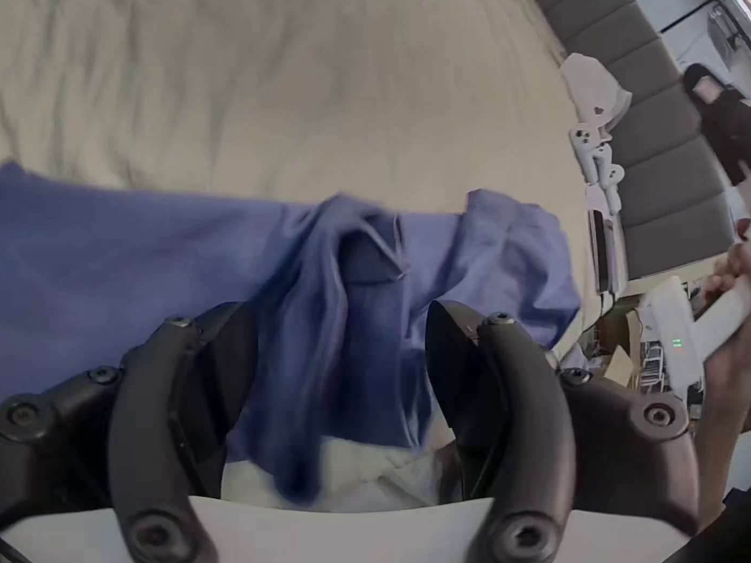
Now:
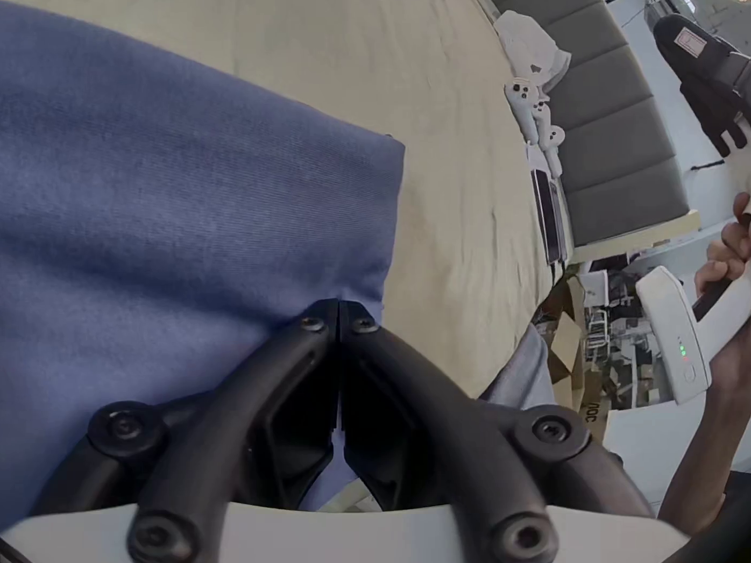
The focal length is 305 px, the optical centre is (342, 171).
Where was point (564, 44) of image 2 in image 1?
[625, 84]
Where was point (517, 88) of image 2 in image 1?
[579, 134]
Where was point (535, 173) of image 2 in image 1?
[591, 213]
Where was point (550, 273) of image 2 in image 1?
[599, 304]
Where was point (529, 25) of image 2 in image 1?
[593, 67]
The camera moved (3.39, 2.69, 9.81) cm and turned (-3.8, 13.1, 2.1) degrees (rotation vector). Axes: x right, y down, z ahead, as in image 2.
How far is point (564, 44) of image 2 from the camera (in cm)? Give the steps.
Same point in image 1: (625, 84)
Lens distortion: too large to triangulate
Depth ≈ 66.7 cm
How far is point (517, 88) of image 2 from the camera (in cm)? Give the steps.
Same point in image 1: (579, 134)
Lens distortion: too large to triangulate
Depth ≈ 49.5 cm
